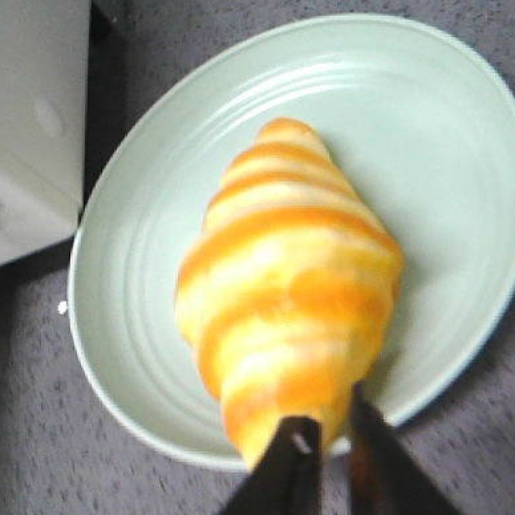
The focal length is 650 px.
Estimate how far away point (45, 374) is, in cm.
30.3
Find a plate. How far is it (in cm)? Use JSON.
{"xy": [416, 116], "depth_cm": 27.5}
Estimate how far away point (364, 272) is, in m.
0.205
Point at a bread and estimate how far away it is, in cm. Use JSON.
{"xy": [286, 291], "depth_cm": 19.9}
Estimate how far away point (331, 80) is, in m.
0.297
